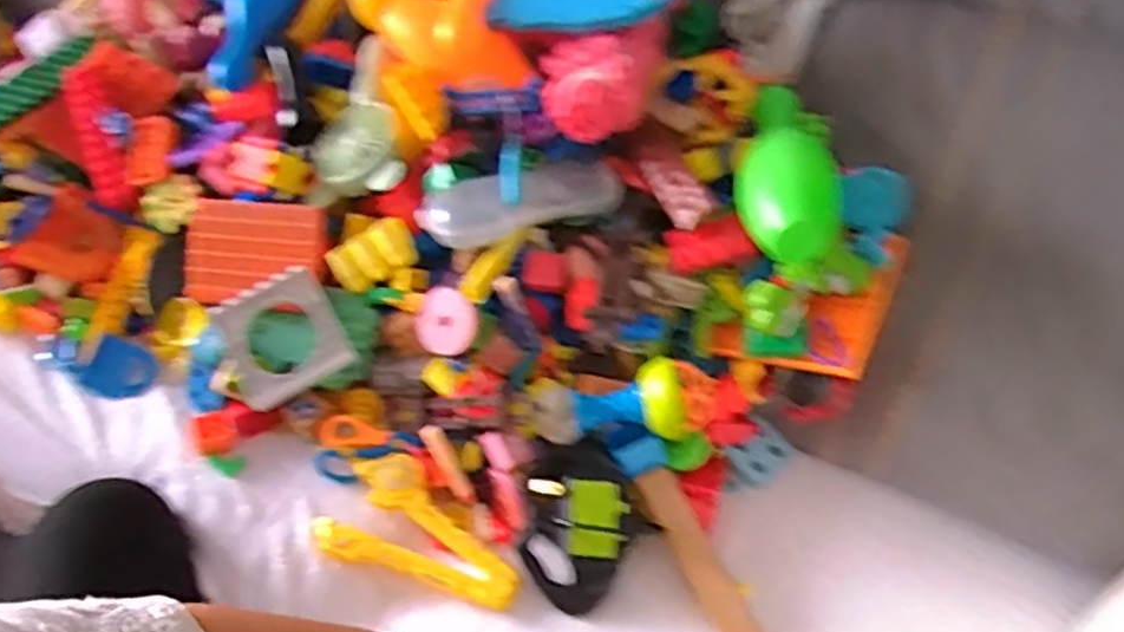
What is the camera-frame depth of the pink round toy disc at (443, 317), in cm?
68.8
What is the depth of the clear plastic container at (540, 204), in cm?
68.0
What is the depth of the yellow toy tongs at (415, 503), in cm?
66.0
